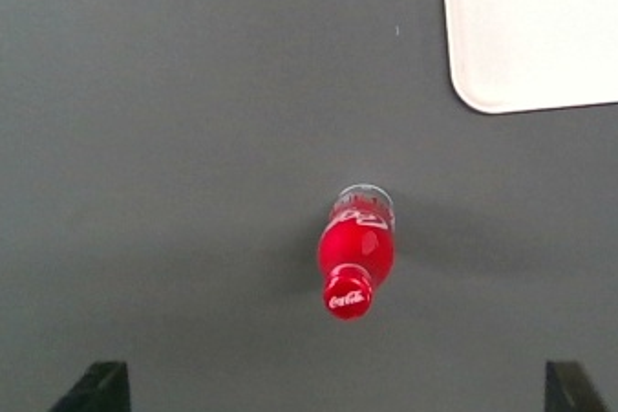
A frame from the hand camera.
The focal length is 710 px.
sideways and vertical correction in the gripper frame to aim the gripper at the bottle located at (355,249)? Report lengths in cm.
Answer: 0.4 to the left and 6.1 down
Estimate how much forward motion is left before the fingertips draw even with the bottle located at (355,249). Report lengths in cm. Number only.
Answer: 29.2
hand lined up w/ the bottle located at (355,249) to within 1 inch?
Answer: Nope.
